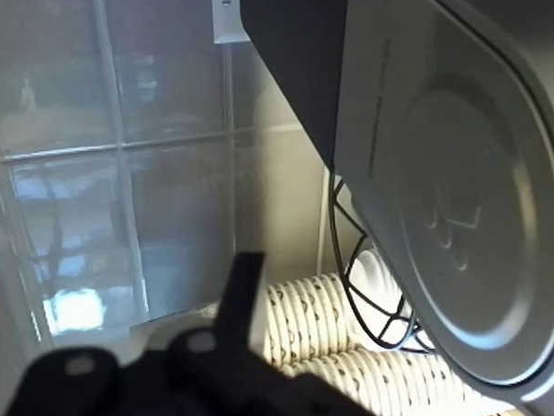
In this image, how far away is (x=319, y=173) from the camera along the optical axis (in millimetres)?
717

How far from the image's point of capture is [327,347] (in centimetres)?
64.3

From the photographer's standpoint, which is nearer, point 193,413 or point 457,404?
point 193,413

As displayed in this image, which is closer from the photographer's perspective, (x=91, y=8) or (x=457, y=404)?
(x=91, y=8)

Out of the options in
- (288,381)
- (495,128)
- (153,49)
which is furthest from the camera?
(153,49)

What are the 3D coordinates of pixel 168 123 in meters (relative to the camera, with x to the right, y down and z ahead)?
(-0.099, -0.078, 0.629)

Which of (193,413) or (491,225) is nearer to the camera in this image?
(193,413)

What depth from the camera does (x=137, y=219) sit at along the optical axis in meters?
0.69

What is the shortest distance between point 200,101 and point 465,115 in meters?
0.46

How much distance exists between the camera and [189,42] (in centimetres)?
58.8

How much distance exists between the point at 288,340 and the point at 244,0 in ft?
1.08

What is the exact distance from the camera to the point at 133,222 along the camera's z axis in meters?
0.69

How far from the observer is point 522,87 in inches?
6.52

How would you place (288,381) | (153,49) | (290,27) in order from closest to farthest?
1. (288,381)
2. (290,27)
3. (153,49)

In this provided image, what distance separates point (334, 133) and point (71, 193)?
0.40 meters

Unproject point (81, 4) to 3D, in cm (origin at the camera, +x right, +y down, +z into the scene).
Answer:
(-15.3, -16.0, 54.2)

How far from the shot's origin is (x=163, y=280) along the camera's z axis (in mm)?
744

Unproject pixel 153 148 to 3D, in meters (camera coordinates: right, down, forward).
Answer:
(-0.115, -0.056, 0.641)

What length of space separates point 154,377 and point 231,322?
0.02 metres

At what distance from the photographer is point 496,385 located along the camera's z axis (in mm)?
201

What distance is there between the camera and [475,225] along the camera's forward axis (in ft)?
0.64

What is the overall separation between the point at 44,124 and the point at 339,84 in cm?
37.9

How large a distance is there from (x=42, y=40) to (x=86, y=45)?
34 millimetres
